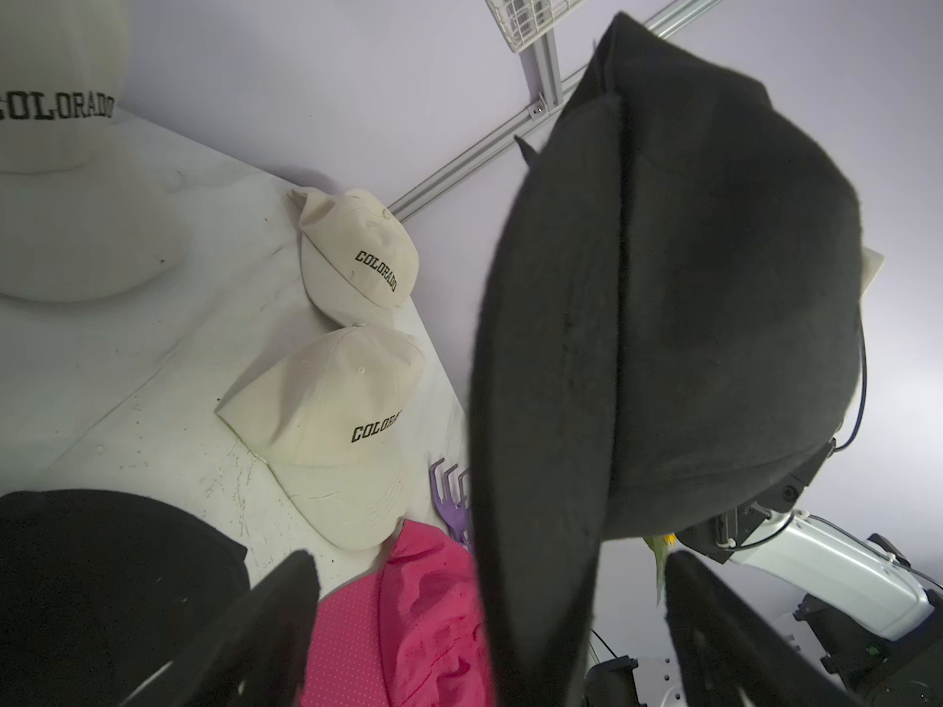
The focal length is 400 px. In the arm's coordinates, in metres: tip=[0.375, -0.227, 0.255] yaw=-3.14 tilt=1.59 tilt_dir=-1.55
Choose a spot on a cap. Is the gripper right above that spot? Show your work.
Cap: pixel (318, 410)
Spot straight below the gripper: (496, 572)
Gap right in the picture ≈ 0.011 m (measured in the arm's xy plane; from this camera angle, the point appears left of the landing spot)
Gap up in the picture ≈ 0.230 m
Picture right, in the arm's axes = (cos(yaw), sin(yaw)) = (cos(-3.14), sin(-3.14)) = (-1.000, -0.002)
Picture up, in the arm's axes = (-sin(yaw), cos(yaw)) = (0.002, -1.000)
Move = gap right × picture right + gap up × picture up = 0.011 × (-1.000, -0.002) + 0.230 × (0.002, -1.000) = (-0.011, -0.230) m
New position = tip + move = (0.375, -0.227) + (-0.011, -0.230) = (0.364, -0.457) m
Length of the move = √((-0.011)² + (-0.230)²) = 0.230 m
Lined up (within 0.02 m)? 0.230 ≥ 0.02, so no
